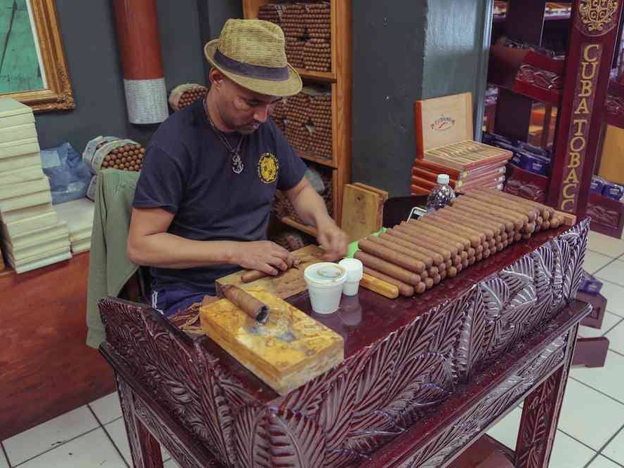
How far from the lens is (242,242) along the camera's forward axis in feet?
6.24

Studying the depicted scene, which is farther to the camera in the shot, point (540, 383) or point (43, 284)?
point (43, 284)

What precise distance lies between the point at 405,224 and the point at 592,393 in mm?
1862

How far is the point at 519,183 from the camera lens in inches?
115

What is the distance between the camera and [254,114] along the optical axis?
1.80 m

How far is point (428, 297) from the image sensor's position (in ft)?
4.57

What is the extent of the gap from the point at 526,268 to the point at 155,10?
2.79 meters

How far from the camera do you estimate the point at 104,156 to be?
2982 mm

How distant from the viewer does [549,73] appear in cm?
262

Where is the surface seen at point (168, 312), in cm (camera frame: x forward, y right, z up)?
(200, -54, -29)

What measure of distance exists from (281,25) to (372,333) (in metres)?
2.70

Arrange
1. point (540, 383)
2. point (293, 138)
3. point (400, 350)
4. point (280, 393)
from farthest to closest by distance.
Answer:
point (293, 138)
point (540, 383)
point (400, 350)
point (280, 393)

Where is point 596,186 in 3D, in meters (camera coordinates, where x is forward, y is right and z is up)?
(2.97, 1.59, 0.26)

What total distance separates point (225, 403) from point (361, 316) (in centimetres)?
39

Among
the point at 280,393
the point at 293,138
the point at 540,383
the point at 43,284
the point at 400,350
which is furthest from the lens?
the point at 293,138

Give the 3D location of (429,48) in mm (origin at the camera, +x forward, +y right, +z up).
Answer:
(2656, 589, 929)

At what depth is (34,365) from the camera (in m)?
2.63

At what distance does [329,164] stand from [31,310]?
1.86 m

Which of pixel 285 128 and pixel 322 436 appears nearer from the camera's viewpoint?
pixel 322 436

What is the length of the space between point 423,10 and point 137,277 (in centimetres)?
182

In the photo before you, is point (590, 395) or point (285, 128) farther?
point (285, 128)

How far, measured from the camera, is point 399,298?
139 centimetres

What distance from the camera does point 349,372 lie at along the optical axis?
114 centimetres
